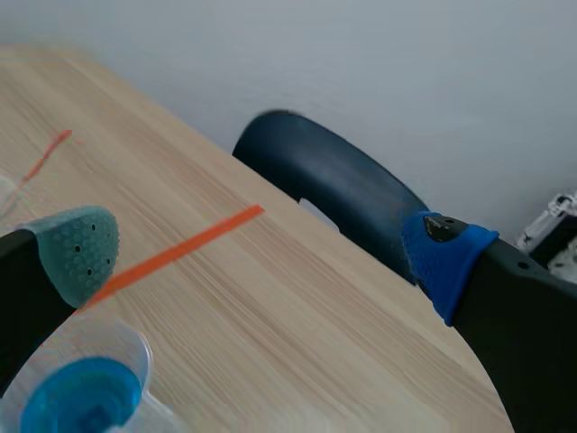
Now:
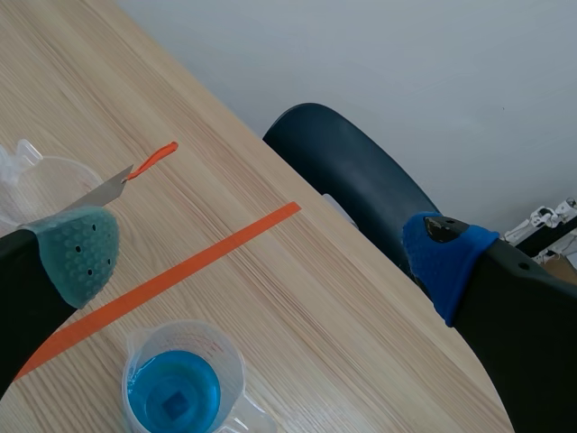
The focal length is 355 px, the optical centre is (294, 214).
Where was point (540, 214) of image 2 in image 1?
[558, 202]
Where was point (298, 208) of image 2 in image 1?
[262, 210]
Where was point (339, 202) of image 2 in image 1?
[313, 204]
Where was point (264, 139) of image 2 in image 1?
[233, 154]
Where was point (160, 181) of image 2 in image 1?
[109, 197]
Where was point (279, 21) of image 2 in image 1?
[249, 46]
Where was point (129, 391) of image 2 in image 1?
[33, 405]
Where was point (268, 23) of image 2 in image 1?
[239, 50]
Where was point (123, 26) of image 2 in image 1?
[88, 66]
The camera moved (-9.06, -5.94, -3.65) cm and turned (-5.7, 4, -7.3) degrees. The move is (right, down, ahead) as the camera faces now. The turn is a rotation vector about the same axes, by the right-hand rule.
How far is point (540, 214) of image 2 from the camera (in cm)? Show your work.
In image 1: (558, 202)
Lens distortion: small
With the camera's turn undone = (558, 202) rotated by (5.7, -4, 7.3) degrees = (524, 199)
Disparity in x = 524 − 540 = -16 px
Pixels from centre = 524 − 294 = 230 px
Depth = (focal length × move right − pixels from centre × move ahead) / disparity = (355 × (-9.06) − 230 × (-3.65)) / (-16) = (-3216.3 − (-839.5)) / (-16) = -2376.8 / (-16) = 148.6 cm
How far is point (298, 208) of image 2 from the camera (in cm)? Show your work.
In image 1: (262, 210)
Lens distortion: small
With the camera's turn undone = (262, 210) rotated by (5.7, -4, 7.3) degrees = (240, 169)
Disparity in x = 240 − 298 = -58 px
Pixels from centre = 240 − 294 = -54 px
Depth = (focal length × move right − pixels from centre × move ahead) / disparity = (355 × (-9.06) − (-54) × (-3.65)) / (-58) = (-3216.3 − 197.1) / (-58) = -3413.4 / (-58) = 58.9 cm
